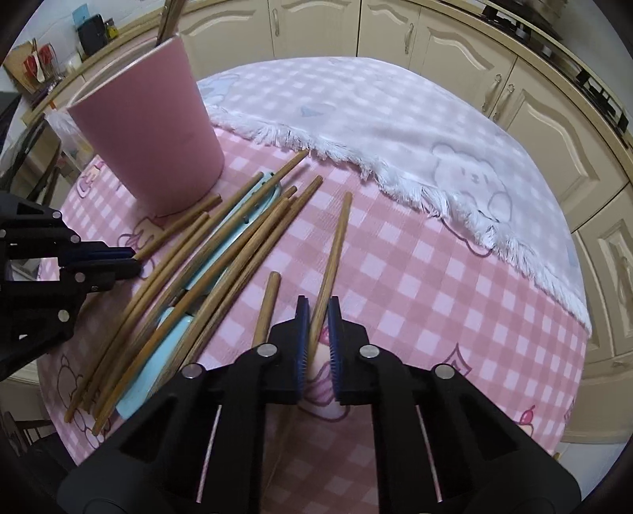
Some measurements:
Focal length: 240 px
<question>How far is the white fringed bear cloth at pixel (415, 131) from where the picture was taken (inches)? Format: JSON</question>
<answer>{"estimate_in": 7.3}</answer>
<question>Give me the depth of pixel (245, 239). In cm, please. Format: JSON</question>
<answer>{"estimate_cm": 13.7}</answer>
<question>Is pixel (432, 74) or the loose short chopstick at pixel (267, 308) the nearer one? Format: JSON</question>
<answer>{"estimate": "loose short chopstick at pixel (267, 308)"}</answer>
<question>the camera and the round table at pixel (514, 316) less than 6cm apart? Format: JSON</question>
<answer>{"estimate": false}</answer>
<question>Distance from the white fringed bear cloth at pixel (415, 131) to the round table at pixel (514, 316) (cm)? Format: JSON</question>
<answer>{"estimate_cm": 16.8}</answer>
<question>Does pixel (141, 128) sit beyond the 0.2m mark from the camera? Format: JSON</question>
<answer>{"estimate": false}</answer>
